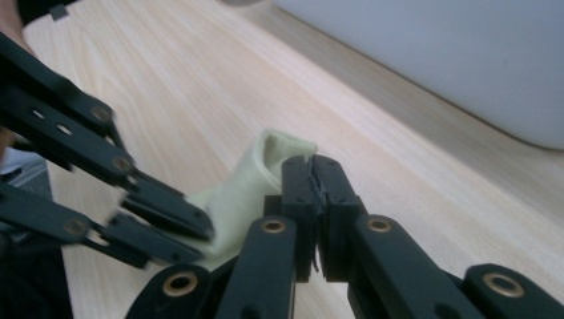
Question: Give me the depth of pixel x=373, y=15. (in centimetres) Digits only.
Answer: 18.5

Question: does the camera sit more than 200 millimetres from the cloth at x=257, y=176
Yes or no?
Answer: No.

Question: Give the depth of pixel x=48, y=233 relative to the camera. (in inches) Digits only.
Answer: 3.8

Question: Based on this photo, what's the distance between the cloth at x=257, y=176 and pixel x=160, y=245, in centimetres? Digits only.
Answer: 4.7

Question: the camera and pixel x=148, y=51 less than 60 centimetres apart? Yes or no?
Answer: Yes.

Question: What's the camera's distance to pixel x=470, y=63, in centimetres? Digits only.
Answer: 15.1

